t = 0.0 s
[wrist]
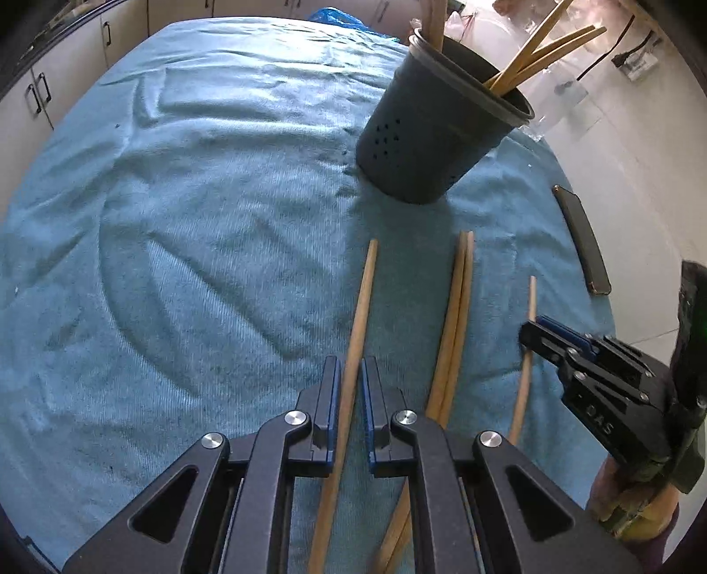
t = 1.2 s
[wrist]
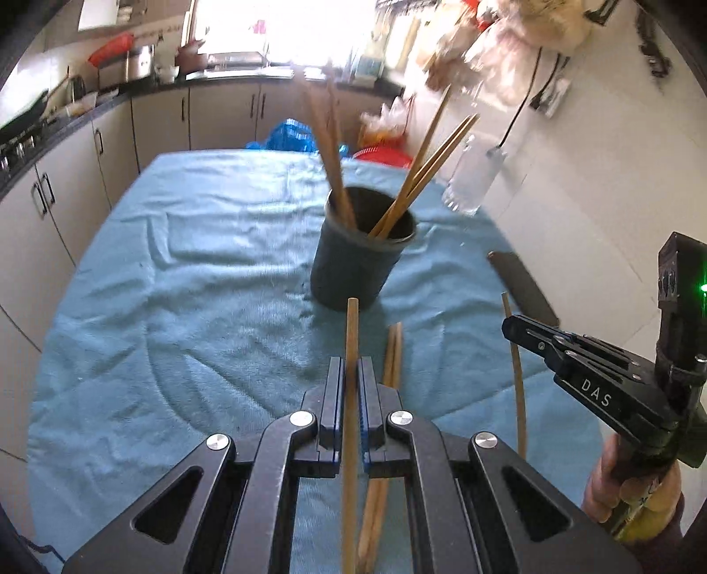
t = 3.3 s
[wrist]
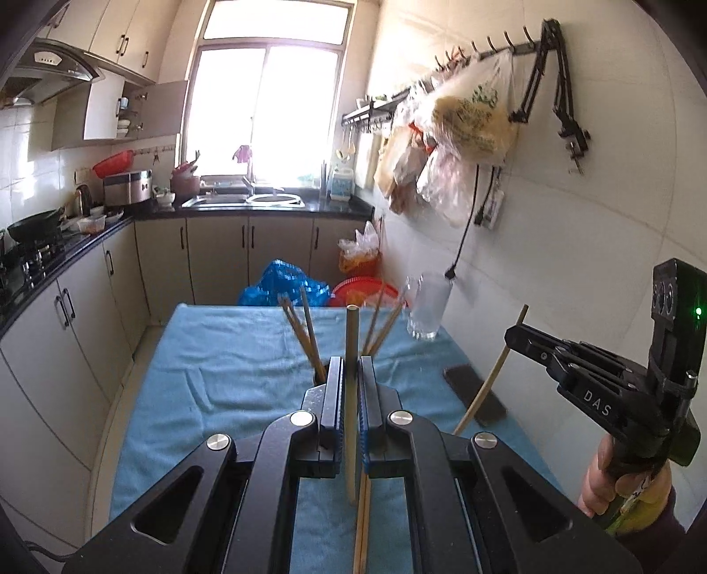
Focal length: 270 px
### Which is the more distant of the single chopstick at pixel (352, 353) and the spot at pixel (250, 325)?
spot at pixel (250, 325)

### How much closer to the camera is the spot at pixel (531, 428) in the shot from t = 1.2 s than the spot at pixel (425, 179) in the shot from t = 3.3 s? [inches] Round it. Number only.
21

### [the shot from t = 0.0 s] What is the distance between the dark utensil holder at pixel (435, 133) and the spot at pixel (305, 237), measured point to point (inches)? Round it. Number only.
4

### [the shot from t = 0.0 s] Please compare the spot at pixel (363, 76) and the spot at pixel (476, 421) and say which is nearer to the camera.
spot at pixel (476, 421)

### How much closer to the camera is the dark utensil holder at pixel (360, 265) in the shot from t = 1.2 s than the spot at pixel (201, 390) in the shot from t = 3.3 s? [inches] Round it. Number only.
7

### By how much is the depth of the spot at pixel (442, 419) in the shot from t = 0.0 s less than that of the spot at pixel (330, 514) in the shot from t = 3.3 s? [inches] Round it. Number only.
5

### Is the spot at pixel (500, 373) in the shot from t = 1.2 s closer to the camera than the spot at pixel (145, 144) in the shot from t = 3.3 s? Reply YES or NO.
YES.

